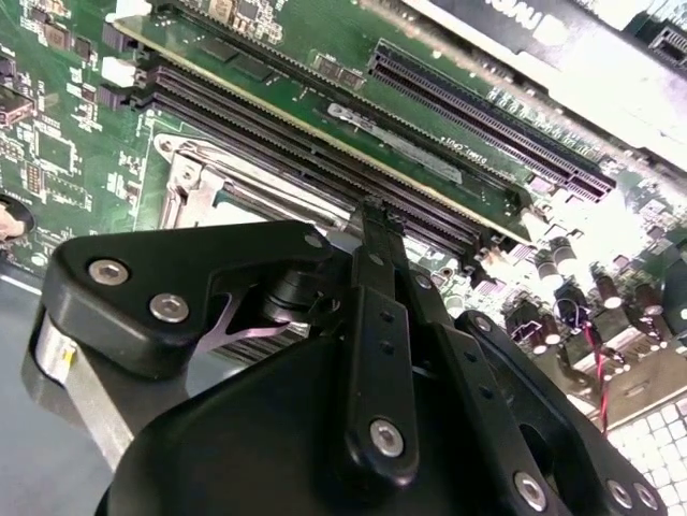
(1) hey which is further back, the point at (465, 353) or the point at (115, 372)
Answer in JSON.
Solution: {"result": "point at (465, 353)"}
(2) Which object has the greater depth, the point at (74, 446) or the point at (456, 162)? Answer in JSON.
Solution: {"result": "point at (74, 446)"}
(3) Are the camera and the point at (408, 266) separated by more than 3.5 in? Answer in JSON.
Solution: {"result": true}
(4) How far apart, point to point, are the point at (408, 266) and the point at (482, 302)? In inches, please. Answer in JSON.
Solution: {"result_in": 2.9}
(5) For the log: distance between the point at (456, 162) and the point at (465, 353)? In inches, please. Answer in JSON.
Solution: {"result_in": 3.0}
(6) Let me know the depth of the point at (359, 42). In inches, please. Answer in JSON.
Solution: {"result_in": 5.2}
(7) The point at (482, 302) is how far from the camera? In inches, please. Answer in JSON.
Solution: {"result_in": 7.4}
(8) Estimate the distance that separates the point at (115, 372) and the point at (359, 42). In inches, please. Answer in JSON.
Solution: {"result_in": 4.5}
